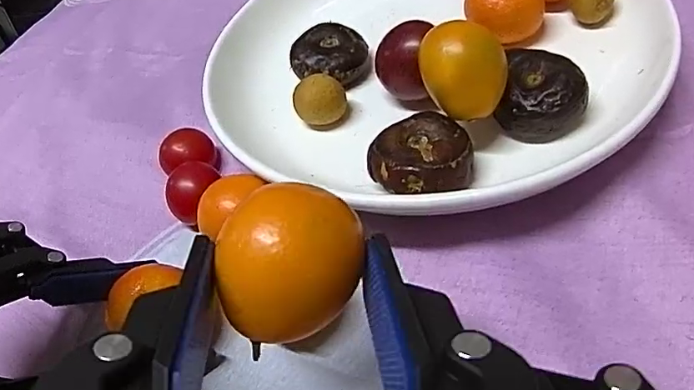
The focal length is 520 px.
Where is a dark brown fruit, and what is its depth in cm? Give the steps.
Pixel: (424, 152)
Opposite edges: (367, 155), (472, 149)
Apparent size = sqrt((472 - 367)^2 + (155 - 149)^2) = 105 px
Physical size ≈ 4.0 cm
Depth = focal length * physical size / apparent size = 520 * 4.0 / 105 = 19.8 cm
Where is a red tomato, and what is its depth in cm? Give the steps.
Pixel: (187, 182)
Opposite edges: (173, 215), (202, 161)
Apparent size = sqrt((202 - 173)^2 + (215 - 161)^2) = 61 px
Physical size ≈ 2.9 cm
Depth = focal length * physical size / apparent size = 520 * 2.9 / 61 = 24.7 cm
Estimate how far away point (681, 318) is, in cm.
12.5
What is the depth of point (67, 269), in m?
0.19
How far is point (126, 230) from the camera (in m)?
0.26
